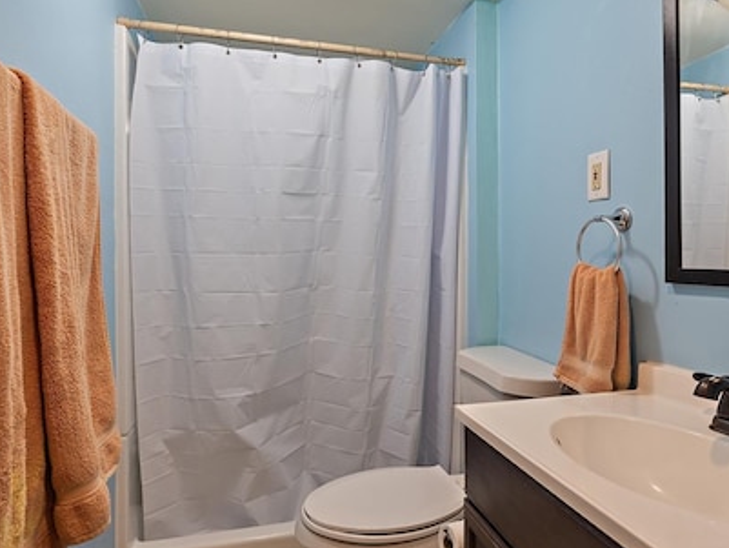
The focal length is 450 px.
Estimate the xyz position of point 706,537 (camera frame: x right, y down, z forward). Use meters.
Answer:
(0.38, 0.29, 0.49)

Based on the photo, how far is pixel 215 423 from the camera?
5.46 ft

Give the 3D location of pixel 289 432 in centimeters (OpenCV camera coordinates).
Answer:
(-28, 59, 175)

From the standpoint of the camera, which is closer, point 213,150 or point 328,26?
point 213,150

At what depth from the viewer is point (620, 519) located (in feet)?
1.75

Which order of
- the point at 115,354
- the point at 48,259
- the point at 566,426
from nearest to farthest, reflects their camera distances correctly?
the point at 48,259
the point at 566,426
the point at 115,354

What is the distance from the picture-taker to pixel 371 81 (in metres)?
1.69

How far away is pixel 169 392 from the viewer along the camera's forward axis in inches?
64.0

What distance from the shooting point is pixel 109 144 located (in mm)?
1473

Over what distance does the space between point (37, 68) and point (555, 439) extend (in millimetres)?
1301

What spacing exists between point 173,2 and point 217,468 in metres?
1.78

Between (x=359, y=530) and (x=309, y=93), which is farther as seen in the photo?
(x=309, y=93)

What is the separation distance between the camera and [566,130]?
131cm

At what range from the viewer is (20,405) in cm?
61

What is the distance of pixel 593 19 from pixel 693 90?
43 centimetres

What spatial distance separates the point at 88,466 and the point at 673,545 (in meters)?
0.78

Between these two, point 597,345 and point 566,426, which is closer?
point 566,426

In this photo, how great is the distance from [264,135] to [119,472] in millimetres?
1213

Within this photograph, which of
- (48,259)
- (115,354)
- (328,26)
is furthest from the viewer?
(328,26)

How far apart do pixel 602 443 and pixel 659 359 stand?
0.92ft

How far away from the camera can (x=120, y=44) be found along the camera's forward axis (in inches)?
58.7

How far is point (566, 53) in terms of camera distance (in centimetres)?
130

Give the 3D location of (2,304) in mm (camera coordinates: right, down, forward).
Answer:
(-444, 36, 581)
